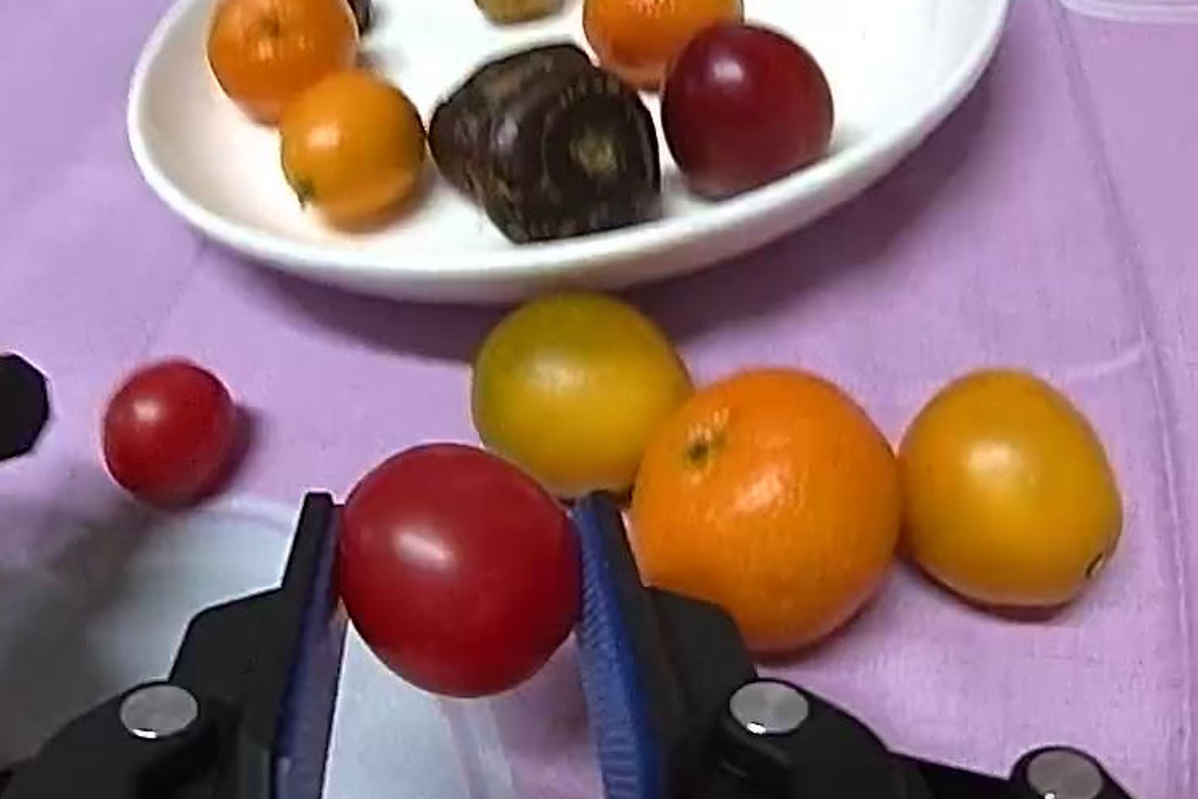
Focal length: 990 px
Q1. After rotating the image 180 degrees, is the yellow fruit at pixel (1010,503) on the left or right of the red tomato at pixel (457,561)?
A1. left

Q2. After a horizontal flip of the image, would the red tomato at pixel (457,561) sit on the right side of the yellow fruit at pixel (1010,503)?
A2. yes

